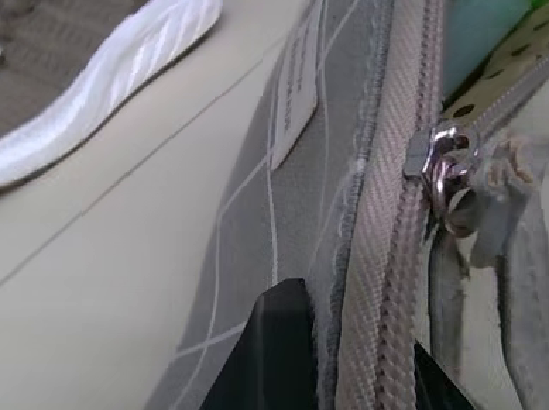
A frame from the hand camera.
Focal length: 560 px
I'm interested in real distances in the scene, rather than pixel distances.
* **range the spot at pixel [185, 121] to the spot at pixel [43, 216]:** 9.2 cm
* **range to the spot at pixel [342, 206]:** 7.5 cm
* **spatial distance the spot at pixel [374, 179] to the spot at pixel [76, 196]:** 24.4 cm
